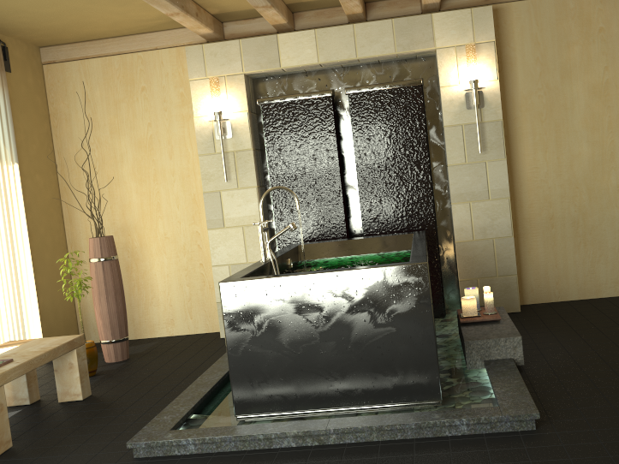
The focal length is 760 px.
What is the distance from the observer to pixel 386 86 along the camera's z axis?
6.05 metres

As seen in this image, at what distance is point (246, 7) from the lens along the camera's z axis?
610 centimetres

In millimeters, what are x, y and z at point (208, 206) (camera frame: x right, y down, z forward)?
(-834, -209, 6329)

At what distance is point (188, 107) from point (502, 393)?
13.2 ft

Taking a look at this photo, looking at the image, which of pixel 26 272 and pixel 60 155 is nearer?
pixel 26 272

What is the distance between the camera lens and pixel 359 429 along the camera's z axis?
3429mm

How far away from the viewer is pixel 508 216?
19.6 feet

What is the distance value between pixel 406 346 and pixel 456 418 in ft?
1.66

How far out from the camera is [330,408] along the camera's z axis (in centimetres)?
385

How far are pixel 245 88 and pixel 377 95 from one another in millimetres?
1081

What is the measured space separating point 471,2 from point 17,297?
4.31 metres

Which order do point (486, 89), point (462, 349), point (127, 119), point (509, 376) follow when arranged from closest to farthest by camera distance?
1. point (509, 376)
2. point (462, 349)
3. point (486, 89)
4. point (127, 119)

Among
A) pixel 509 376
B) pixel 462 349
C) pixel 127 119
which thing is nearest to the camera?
pixel 509 376

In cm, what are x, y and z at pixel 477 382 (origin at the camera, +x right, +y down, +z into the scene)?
(92, 83, 414)

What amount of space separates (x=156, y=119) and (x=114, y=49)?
2.31ft

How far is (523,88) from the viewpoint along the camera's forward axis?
6201 mm

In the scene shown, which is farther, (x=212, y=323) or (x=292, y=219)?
(x=212, y=323)

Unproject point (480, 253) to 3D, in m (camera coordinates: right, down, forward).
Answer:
(1.37, 0.17, 6.03)

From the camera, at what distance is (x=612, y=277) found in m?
6.21

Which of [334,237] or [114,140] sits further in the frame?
[114,140]

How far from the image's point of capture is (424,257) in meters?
3.96

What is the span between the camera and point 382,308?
12.4ft

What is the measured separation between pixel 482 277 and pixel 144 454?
3329 millimetres
